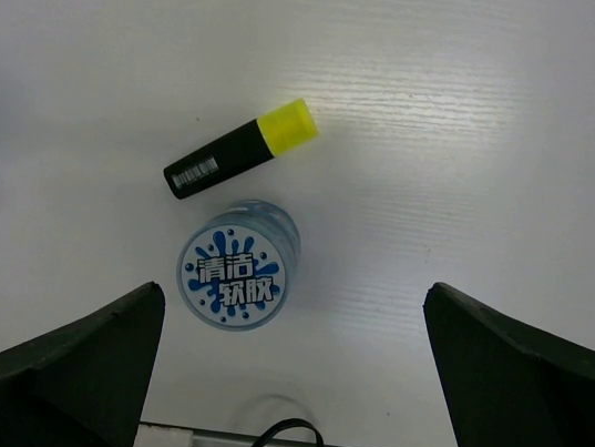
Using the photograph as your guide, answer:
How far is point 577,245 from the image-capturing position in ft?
0.945

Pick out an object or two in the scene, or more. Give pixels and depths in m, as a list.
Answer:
- blue-and-white disc [234, 278]: 0.239 m
- yellow-capped highlighter [238, 149]: 0.278 m

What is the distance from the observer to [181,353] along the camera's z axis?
0.329m

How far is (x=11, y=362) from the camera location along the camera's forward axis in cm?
8.1

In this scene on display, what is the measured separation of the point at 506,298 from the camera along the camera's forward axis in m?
0.299

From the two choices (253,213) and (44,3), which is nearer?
(253,213)

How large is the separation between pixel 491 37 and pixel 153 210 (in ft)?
0.812

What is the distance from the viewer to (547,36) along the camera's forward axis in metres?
0.263

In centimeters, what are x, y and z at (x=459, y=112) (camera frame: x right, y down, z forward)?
(10.3, -7.1, 27.7)

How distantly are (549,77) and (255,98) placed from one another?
0.606 ft

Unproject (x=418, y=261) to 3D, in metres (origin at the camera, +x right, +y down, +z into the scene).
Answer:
(0.083, 0.026, 0.299)

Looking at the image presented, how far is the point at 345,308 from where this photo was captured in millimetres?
311

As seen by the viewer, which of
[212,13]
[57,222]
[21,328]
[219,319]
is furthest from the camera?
[21,328]

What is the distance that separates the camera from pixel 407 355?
31.5 cm

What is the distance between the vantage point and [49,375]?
8.0 cm

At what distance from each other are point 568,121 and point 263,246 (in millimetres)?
209

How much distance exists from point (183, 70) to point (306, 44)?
0.268 ft

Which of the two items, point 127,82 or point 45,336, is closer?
point 45,336
